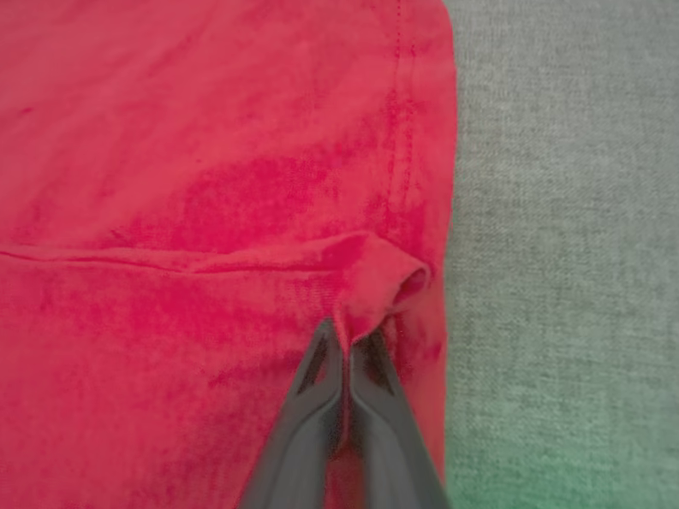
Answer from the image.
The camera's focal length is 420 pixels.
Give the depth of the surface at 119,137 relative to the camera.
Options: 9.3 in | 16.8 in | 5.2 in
5.2 in
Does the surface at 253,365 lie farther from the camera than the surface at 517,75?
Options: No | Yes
No
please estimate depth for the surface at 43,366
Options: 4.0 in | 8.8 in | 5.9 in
4.0 in
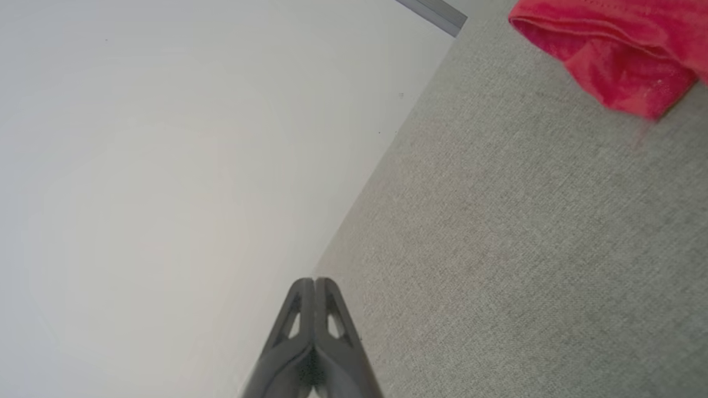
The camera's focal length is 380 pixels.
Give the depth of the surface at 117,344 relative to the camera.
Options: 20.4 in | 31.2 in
20.4 in
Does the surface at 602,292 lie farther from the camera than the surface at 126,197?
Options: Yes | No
No
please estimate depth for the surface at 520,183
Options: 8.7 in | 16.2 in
8.7 in
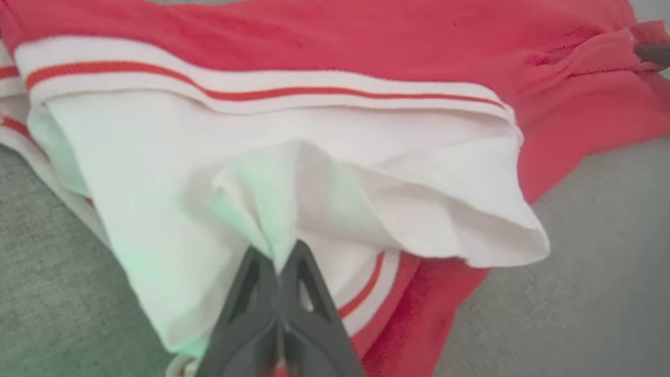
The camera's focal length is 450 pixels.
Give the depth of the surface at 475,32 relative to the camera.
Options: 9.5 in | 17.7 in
9.5 in
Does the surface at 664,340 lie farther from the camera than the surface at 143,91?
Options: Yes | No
Yes
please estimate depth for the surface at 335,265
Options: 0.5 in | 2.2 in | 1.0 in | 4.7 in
4.7 in
